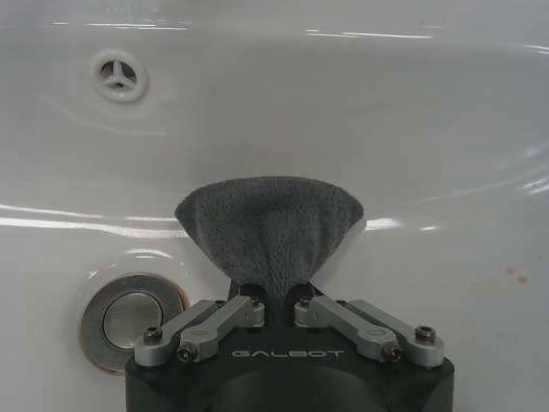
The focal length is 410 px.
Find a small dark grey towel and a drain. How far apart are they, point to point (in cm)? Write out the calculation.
Small dark grey towel: pixel (269, 231), depth ≈ 18.1 cm
Drain: pixel (119, 75), depth ≈ 19.8 cm
Gap across the image ≈ 10.5 cm
Depth gap = 19.8 − 18.1 = 1.7 cm
Distance = √(gap across the image² + depth gap²) = √(10.5² + 1.7²) = 10.6 cm
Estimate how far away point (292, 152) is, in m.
0.23
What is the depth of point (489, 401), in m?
0.20
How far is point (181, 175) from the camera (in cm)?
24.1
